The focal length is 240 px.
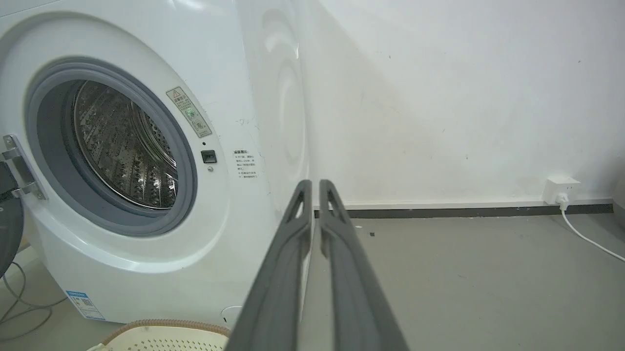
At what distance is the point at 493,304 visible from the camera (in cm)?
60.8

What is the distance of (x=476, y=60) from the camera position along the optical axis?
0.725 metres

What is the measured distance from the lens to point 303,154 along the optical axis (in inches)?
29.08

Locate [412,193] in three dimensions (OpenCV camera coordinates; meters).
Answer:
(0.395, 0.077, 0.925)

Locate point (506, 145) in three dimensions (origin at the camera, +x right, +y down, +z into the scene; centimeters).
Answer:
(68.5, -10.1, 81.8)

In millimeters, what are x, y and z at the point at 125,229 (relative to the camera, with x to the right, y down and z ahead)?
(-387, 118, 493)

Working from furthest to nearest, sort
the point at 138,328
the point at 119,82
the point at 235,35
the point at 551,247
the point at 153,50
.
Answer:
1. the point at 551,247
2. the point at 138,328
3. the point at 119,82
4. the point at 153,50
5. the point at 235,35

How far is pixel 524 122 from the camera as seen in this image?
2.565 ft

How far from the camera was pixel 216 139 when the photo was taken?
1.243 feet

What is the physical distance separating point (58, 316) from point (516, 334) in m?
1.272

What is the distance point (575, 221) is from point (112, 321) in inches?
61.49

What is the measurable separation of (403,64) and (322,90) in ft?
0.870

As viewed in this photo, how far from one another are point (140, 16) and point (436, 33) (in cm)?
75.6

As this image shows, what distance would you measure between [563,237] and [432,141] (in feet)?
1.831

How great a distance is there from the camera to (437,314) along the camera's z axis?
0.604 meters

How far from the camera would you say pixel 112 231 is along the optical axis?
0.501m

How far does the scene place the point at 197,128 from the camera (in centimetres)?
37.6

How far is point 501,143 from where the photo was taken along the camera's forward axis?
817 mm

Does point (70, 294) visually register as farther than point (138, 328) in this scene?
Yes

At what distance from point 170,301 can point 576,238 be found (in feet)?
4.134

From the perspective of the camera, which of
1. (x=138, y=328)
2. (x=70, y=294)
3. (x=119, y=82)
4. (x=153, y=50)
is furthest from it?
(x=70, y=294)

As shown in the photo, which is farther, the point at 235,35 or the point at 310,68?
the point at 310,68

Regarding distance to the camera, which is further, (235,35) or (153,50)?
(153,50)
